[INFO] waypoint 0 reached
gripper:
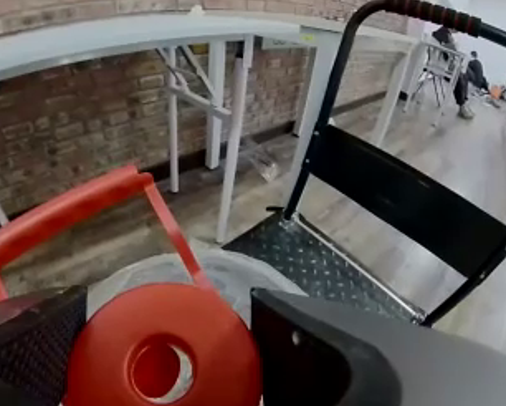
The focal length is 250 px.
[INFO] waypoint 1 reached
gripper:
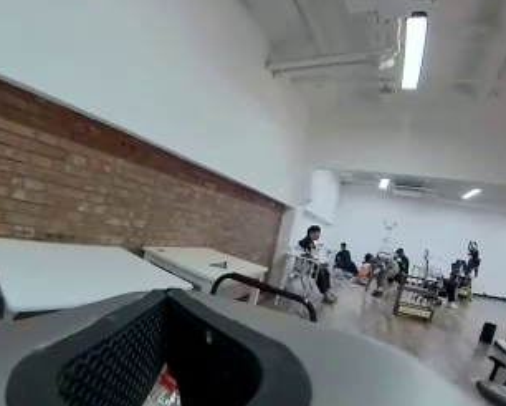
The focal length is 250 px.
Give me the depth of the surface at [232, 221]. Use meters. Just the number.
2.68
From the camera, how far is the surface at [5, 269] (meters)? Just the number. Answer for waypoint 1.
0.54
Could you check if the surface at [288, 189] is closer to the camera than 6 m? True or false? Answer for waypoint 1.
True.
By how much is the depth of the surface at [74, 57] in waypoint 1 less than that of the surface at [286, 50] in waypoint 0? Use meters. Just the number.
0.50
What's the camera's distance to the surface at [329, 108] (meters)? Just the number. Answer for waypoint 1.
3.99
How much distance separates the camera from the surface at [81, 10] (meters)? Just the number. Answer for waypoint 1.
0.75
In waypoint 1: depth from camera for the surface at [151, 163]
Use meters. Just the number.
1.51
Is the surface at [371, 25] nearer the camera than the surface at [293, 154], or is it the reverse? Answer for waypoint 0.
surface at [293, 154]
